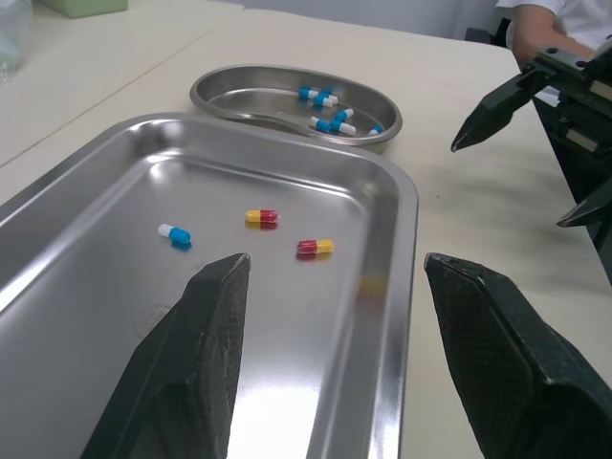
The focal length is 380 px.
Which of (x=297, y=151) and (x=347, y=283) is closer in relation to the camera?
(x=347, y=283)

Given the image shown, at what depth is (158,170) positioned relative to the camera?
27.0cm

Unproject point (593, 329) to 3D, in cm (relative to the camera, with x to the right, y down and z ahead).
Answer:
(15.2, 5.4, 20.0)

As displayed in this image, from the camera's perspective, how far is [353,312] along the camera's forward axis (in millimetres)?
187

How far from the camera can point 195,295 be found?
7.4cm

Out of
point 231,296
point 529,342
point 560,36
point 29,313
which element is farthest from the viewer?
point 560,36

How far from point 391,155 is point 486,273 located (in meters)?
0.24

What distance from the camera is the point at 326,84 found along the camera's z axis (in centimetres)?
36.2

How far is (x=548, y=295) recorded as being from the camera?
215 mm

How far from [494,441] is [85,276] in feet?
0.66

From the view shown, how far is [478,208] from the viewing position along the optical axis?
266 mm

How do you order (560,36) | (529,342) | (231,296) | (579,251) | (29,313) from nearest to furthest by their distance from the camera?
1. (529,342)
2. (231,296)
3. (29,313)
4. (579,251)
5. (560,36)

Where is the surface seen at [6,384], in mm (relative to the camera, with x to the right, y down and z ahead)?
(-126, 65, 155)

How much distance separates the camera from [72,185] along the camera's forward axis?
8.78 inches

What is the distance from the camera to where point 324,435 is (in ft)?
0.47

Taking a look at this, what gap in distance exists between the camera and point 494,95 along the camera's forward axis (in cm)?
23.5

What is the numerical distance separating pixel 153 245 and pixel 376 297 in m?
0.13

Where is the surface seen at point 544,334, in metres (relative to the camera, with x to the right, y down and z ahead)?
(0.040, 0.018, 0.064)

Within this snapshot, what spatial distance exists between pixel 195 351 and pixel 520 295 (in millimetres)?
60

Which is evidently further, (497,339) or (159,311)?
(159,311)

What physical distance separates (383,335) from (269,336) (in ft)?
0.18

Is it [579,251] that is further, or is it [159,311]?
[579,251]

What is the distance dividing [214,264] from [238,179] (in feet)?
0.61
